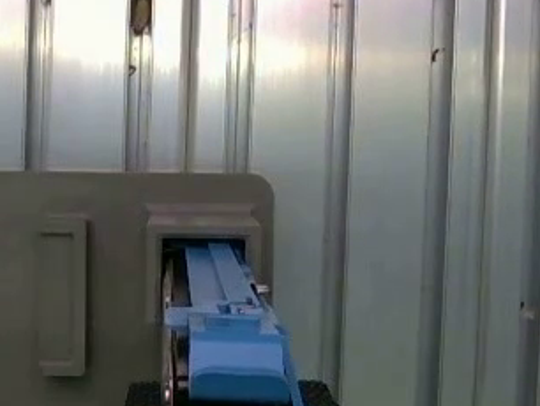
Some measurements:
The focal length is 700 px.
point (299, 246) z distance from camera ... 28.3 cm
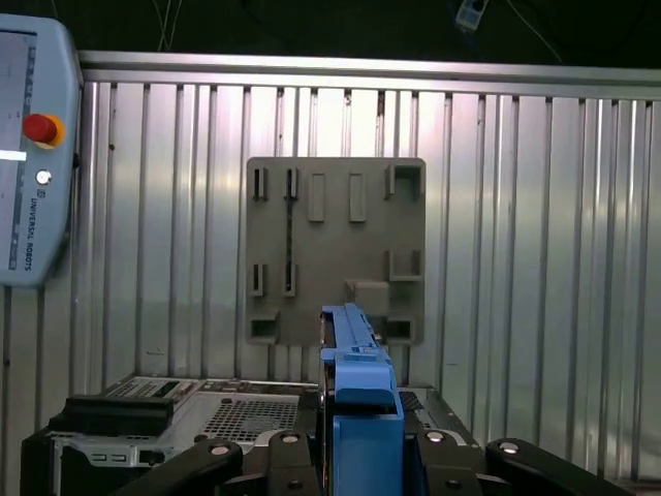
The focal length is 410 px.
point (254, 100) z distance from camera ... 48.3 cm
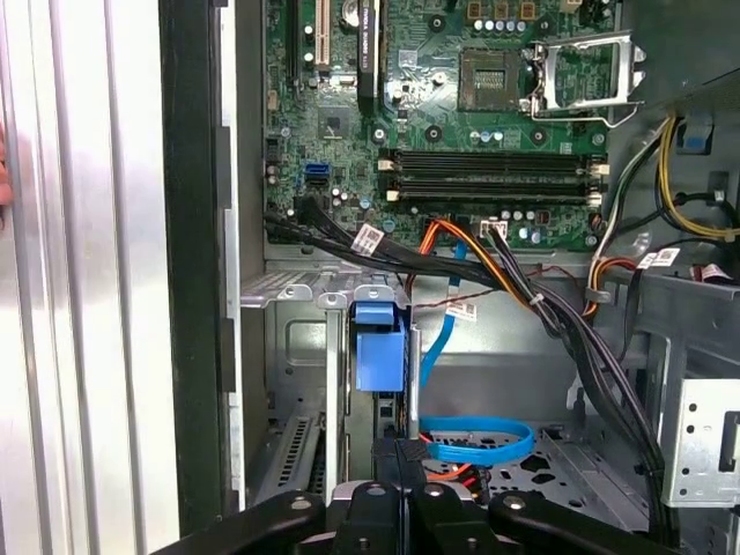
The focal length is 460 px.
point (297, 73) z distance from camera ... 32.0 cm
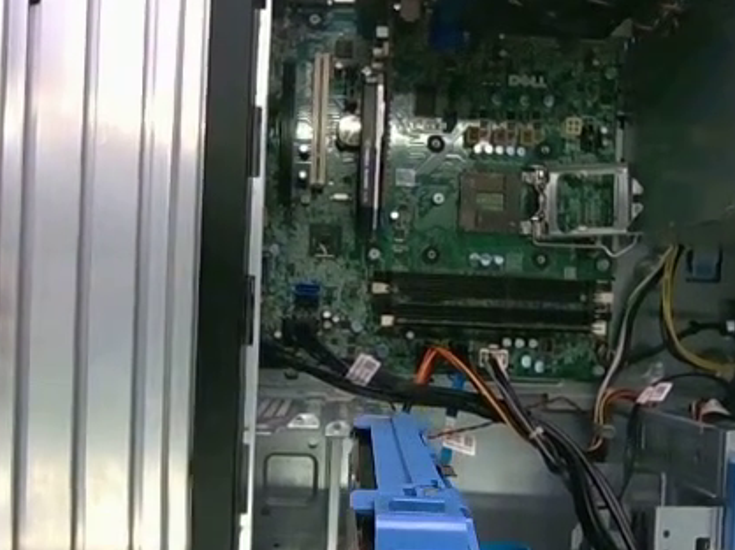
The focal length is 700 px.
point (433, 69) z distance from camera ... 48.4 cm
